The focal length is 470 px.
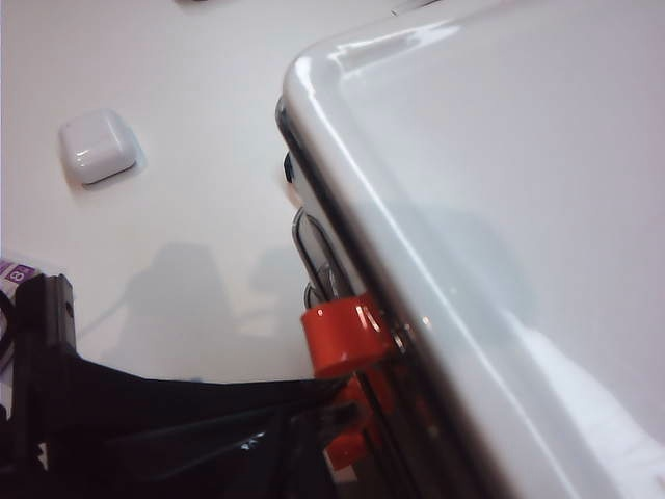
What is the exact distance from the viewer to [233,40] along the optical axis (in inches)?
15.77

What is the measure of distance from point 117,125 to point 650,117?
315 millimetres

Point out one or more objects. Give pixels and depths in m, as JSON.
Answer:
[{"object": "small white oblong case", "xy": [97, 146], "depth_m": 0.311}]

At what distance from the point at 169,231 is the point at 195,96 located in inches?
4.99

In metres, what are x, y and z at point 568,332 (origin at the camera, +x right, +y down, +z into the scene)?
(0.039, 0.014, 0.080)

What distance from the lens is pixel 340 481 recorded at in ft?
0.698

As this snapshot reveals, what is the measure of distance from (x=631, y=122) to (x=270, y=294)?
0.199 meters

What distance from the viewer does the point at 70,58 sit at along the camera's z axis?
0.401 metres

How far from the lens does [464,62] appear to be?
118 millimetres

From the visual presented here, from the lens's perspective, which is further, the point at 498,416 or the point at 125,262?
the point at 125,262

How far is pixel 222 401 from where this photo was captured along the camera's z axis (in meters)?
0.134

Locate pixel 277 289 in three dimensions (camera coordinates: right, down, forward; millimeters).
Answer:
(-34, 24, 268)

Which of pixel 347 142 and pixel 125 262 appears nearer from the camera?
pixel 347 142

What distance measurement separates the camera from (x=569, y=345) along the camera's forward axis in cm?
7.9

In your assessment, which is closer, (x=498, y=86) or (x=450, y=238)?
(x=450, y=238)

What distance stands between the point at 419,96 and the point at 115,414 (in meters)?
0.112

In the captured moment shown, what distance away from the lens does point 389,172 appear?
3.91 inches

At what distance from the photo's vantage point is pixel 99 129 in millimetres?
319
